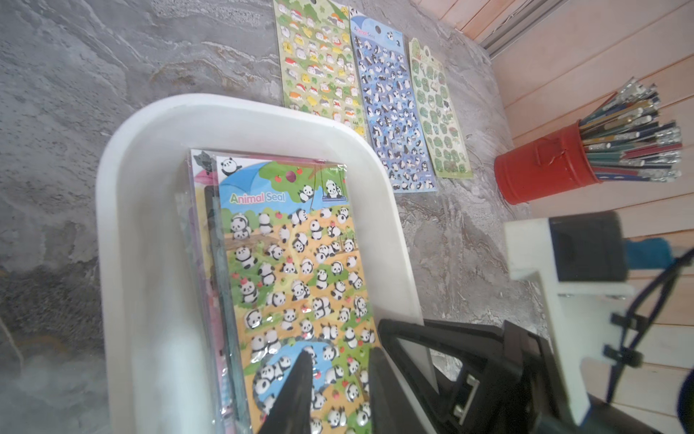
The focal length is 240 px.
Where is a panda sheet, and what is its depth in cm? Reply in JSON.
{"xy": [302, 308], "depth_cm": 15.0}
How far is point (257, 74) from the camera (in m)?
0.216
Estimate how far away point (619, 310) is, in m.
0.108
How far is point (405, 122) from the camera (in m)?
0.316
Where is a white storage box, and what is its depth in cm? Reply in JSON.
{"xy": [160, 395], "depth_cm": 13.6}
